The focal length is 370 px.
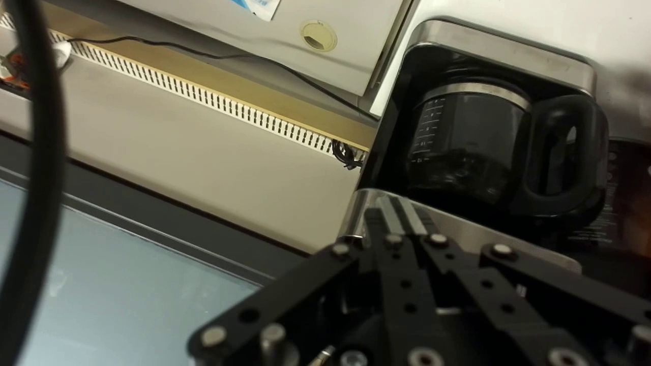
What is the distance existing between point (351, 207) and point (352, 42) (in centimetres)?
42.7

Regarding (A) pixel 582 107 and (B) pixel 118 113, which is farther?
(B) pixel 118 113

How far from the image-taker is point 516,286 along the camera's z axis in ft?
0.384

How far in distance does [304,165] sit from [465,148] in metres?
0.407

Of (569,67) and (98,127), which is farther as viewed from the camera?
(98,127)

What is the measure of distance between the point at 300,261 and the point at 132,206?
312 millimetres

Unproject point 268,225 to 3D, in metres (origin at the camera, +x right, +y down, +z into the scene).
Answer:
(-0.107, 0.075, 0.678)

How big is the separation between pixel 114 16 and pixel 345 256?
84.7cm

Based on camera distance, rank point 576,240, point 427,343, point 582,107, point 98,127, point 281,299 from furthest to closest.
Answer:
point 98,127, point 576,240, point 582,107, point 281,299, point 427,343

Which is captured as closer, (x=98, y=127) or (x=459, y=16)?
(x=459, y=16)

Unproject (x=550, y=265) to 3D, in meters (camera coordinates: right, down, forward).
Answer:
(0.070, 0.025, 0.117)

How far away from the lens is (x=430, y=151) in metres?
0.372

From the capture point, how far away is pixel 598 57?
0.376 meters

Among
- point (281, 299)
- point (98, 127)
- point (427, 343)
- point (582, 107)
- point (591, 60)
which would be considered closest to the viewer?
point (427, 343)

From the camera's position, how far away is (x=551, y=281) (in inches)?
4.21

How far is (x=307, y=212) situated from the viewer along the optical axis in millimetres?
691

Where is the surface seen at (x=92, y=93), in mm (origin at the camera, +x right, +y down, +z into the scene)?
(-467, -181, 745)

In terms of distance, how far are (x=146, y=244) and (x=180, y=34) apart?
42.1 centimetres

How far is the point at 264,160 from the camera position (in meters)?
0.723

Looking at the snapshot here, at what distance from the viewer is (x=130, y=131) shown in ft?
2.367

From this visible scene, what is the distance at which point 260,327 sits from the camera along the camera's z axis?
0.088m

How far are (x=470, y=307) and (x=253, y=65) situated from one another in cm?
74.4

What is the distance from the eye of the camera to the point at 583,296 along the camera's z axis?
100 mm
